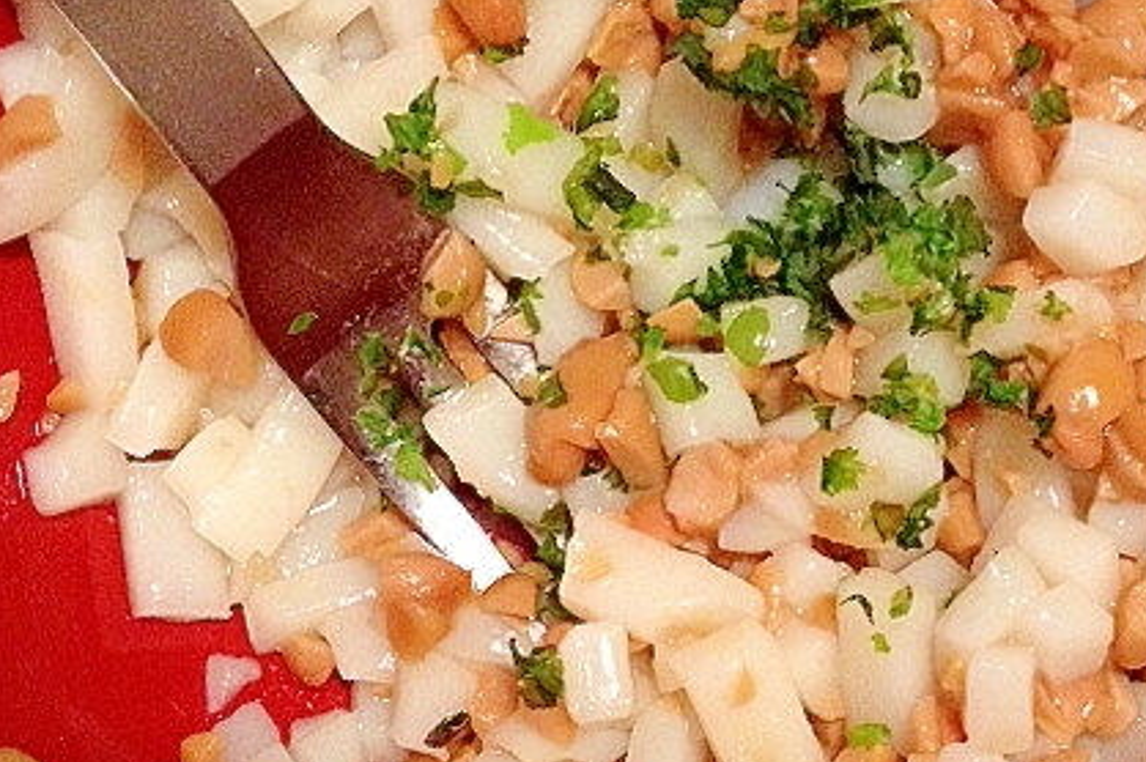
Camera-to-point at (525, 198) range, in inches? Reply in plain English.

7.8 inches, roughly.

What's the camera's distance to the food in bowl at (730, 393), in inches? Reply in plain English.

The food in bowl at (730, 393) sits about 7.5 inches away.

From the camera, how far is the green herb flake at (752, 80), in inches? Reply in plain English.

7.5 inches or so.

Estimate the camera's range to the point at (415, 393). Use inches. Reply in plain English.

7.7 inches.

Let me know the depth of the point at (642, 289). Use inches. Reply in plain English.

7.7 inches from the camera.

